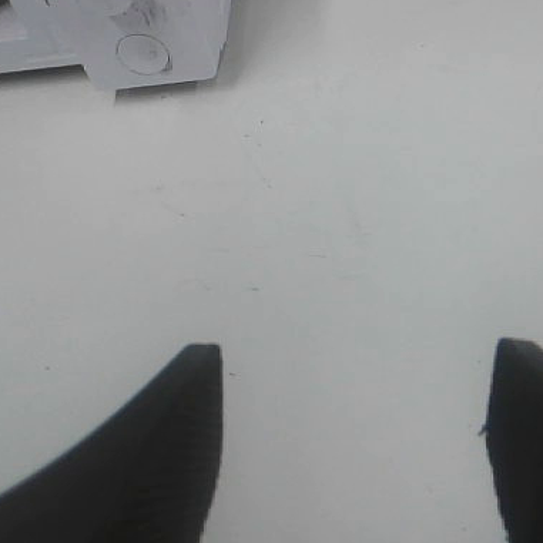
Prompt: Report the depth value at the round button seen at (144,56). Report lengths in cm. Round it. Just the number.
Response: 51

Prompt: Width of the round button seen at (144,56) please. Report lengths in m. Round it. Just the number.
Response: 0.04

